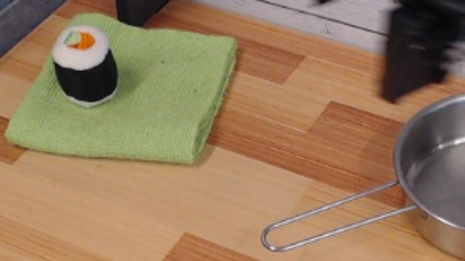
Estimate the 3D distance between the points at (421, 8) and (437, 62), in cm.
4.0
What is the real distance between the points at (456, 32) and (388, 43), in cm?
2.9
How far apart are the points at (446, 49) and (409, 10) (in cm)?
1.8
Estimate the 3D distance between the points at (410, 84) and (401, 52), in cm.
3.2
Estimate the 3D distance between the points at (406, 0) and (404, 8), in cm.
1.3
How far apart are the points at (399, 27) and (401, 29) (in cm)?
0.1
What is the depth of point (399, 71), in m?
0.333
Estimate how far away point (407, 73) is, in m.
0.333
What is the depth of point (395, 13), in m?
0.319
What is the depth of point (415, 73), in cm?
35.0
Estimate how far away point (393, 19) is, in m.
0.319
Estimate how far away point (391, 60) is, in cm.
33.5
